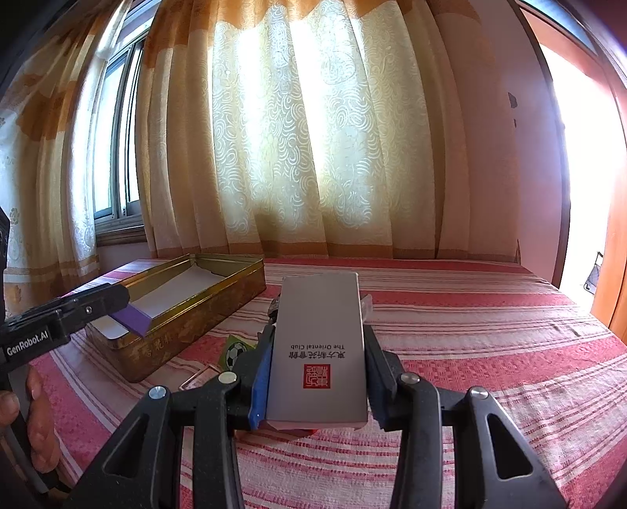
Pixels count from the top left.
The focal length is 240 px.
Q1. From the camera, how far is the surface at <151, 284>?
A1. ~37.7 centimetres

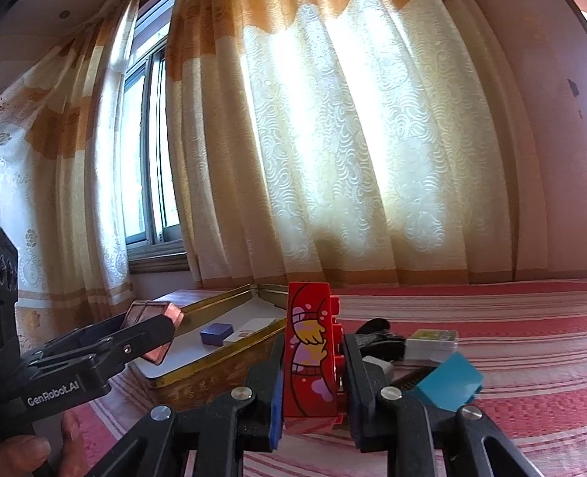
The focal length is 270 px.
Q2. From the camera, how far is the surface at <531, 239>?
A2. ~37.7 centimetres

